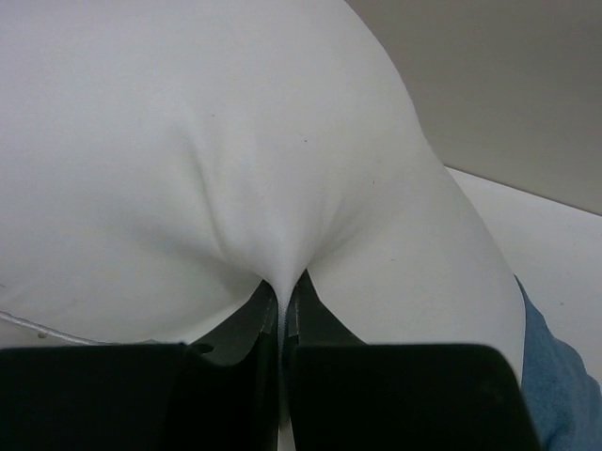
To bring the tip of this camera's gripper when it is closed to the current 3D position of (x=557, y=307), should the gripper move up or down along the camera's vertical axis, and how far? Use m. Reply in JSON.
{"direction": "down", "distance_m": 0.094}

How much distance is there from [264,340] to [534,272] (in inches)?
23.40

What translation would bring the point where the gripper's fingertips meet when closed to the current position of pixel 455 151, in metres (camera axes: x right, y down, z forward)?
(0.268, -0.151, 0.484)

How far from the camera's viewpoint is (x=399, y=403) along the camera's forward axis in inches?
1.18

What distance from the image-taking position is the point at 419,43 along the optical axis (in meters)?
0.516

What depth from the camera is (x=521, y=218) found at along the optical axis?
603mm

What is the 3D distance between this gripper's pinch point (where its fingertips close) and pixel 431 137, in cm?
56.8

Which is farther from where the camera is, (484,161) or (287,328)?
(484,161)

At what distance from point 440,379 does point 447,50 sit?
56.7cm

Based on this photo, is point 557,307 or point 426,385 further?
point 557,307

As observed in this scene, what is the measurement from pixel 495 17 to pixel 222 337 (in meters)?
0.515

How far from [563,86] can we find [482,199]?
0.219 m

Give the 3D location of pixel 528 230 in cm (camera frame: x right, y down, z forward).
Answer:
(36.1, 0.4, 58.9)

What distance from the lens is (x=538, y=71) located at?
0.457m

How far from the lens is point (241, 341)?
0.253 ft

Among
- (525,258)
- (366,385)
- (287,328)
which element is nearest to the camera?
(366,385)

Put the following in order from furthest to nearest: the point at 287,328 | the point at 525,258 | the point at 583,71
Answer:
the point at 525,258 → the point at 583,71 → the point at 287,328

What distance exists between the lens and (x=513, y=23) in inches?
17.01

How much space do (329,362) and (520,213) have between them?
2.223 ft

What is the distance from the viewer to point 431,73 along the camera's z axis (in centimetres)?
54.3

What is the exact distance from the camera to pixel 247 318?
9.3 cm

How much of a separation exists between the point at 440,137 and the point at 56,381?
670mm

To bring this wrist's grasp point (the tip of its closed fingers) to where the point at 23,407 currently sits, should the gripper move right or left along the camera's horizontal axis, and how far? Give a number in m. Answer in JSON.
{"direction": "left", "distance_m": 0.018}

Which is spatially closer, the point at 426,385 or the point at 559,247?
the point at 426,385

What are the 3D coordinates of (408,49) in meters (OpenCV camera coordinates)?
(0.154, -0.260, 0.534)

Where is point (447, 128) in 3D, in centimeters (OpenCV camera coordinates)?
(23.6, -16.4, 60.4)

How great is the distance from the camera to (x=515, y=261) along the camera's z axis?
56.5 cm
